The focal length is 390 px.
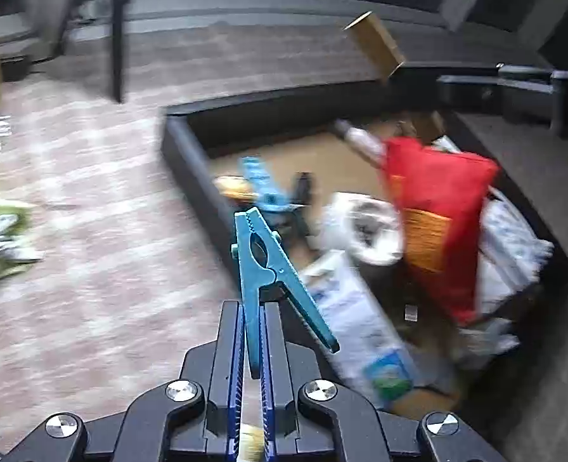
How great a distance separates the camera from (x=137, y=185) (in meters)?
0.276

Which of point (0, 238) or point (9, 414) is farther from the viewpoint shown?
point (0, 238)

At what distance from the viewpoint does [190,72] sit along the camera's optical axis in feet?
1.219

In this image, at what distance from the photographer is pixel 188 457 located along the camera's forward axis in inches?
2.52

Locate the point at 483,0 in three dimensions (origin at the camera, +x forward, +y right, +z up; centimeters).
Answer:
(83.8, 56.9, 62.3)

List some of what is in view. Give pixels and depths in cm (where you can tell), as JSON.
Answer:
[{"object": "teal plastic clothespin", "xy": [262, 270]}, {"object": "pink checked floor covering", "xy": [82, 289], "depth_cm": 21.6}, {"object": "red foil pouch", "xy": [440, 219], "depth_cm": 21.9}]

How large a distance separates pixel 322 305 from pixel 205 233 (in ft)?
0.317

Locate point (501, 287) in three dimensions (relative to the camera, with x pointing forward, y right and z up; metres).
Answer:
(0.302, 0.191, -0.051)

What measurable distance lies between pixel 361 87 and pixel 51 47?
13.02 inches

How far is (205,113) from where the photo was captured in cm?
28.4

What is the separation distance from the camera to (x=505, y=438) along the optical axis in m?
0.271

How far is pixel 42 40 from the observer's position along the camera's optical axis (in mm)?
310

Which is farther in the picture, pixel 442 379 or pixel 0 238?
pixel 442 379

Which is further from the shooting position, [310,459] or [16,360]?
[16,360]

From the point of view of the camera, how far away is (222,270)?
264 millimetres

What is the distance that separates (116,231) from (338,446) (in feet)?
0.738

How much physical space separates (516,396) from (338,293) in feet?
0.740

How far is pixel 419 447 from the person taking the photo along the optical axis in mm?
66
